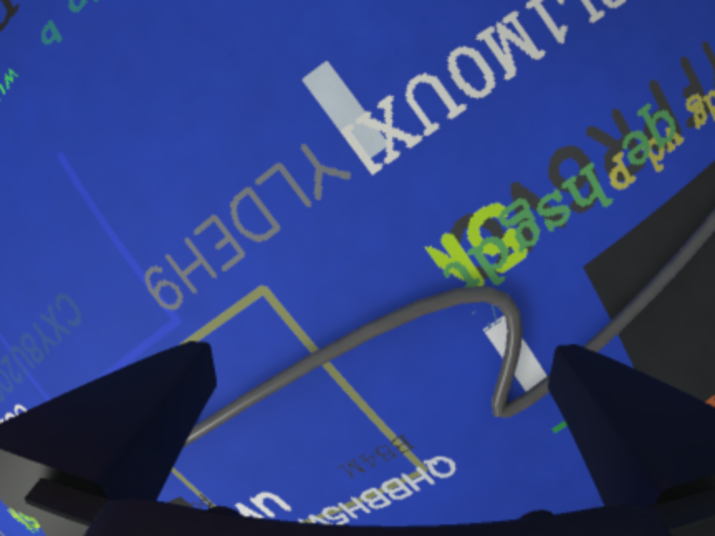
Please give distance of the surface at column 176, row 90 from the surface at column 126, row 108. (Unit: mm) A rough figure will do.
24 mm

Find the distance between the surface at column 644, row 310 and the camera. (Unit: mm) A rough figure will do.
172 mm

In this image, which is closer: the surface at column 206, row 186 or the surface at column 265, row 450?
the surface at column 206, row 186

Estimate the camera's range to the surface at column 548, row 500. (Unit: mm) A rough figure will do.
209 mm

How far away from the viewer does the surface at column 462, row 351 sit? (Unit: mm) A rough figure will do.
182 mm

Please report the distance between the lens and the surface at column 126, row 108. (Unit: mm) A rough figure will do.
158 mm

